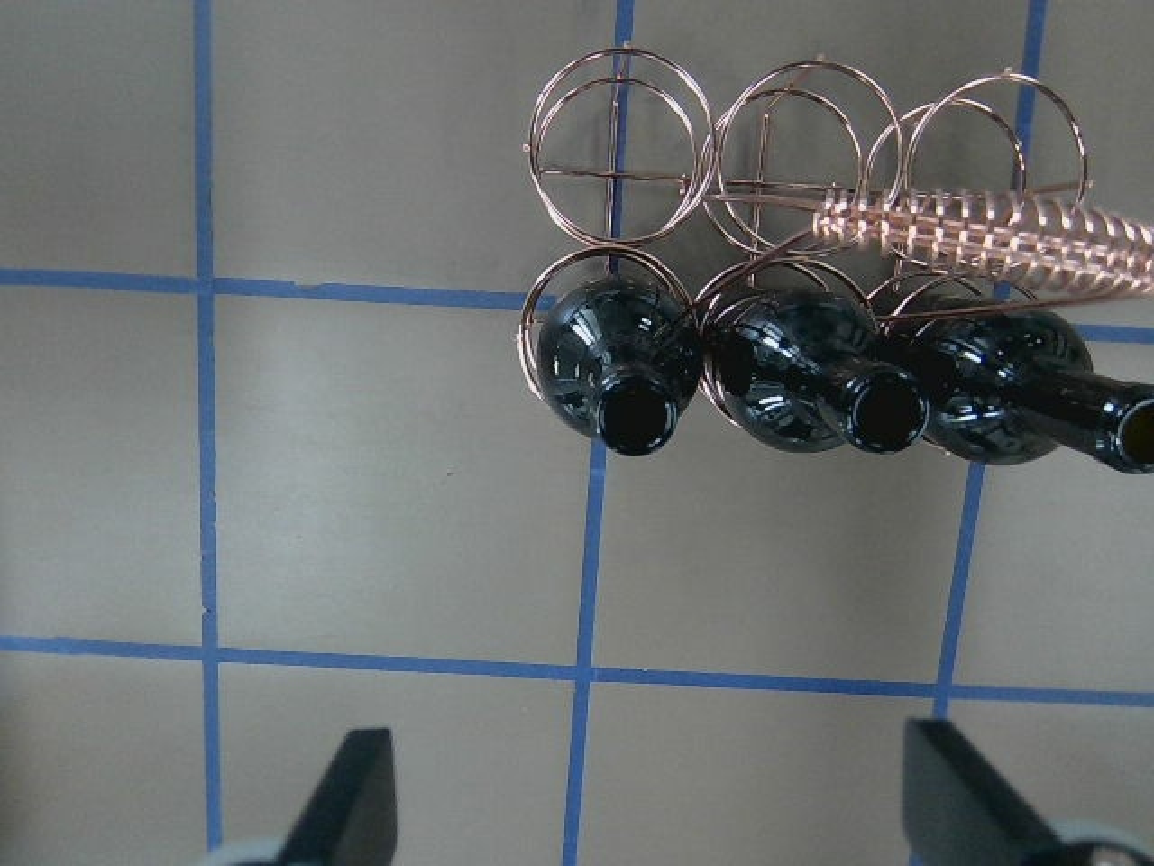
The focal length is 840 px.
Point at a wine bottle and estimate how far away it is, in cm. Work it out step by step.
Location: (619, 343)
Edge pixels: (580, 430), (657, 285)
Apparent size = sqrt((657 - 580)^2 + (430 - 285)^2) = 164 px
True size ≈ 7.1 cm
Distance = focal length * true size / apparent size = 840 * 7.1 / 164 = 36.4 cm
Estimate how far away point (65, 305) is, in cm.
51.0
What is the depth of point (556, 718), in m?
0.558
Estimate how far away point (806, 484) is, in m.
0.530
